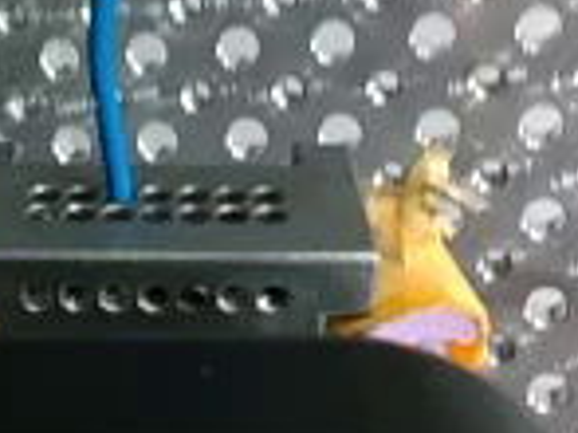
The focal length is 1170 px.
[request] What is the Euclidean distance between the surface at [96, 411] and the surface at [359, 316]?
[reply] About 46 millimetres.
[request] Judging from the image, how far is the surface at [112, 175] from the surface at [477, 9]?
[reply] About 131 millimetres, straight-line.
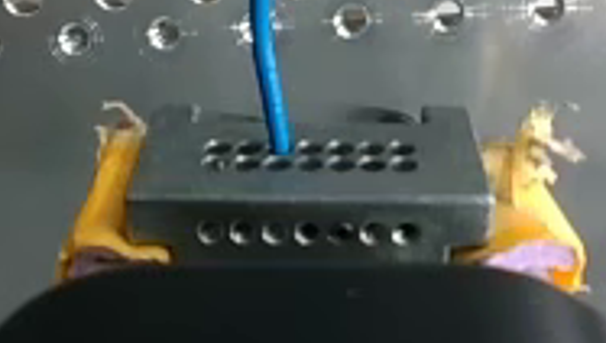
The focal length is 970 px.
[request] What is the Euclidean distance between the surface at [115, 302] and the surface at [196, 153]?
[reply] About 42 millimetres.
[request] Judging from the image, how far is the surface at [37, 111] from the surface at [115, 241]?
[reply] About 105 millimetres, straight-line.
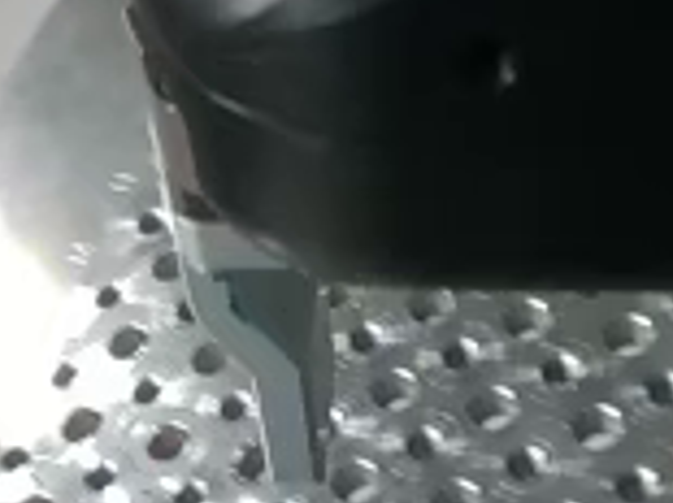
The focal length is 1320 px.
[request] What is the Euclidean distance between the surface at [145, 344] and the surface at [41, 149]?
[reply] About 69 millimetres.
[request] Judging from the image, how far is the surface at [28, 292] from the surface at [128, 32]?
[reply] About 78 millimetres, straight-line.
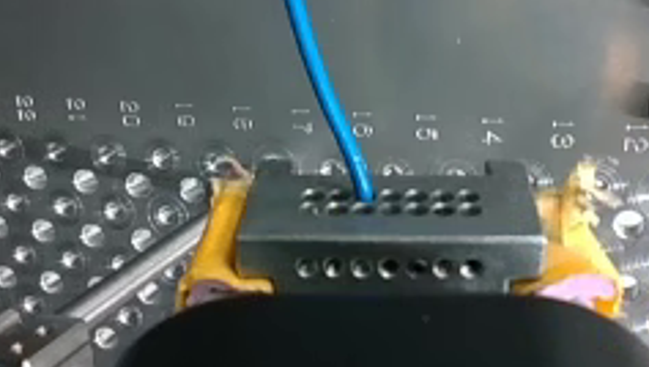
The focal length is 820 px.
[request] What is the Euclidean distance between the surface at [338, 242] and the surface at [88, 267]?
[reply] About 206 millimetres.
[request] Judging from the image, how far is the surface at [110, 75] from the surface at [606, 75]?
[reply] About 156 millimetres, straight-line.
